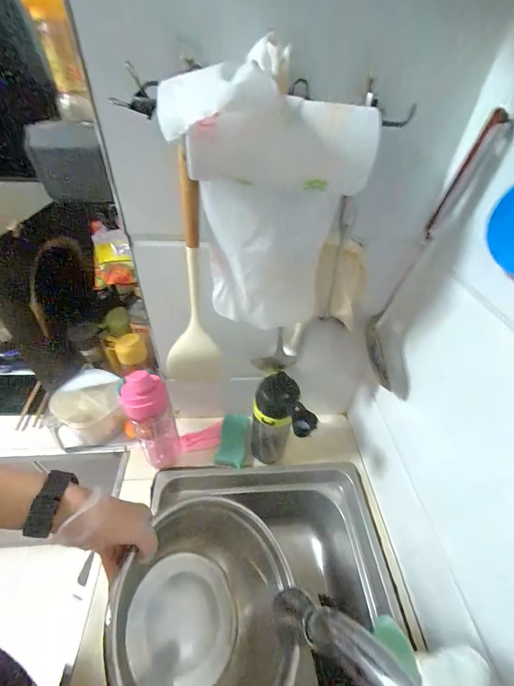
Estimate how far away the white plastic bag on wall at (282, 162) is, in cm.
35.5
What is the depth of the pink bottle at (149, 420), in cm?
56.4
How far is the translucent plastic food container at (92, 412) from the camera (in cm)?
66.8
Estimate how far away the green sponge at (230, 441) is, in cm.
66.6
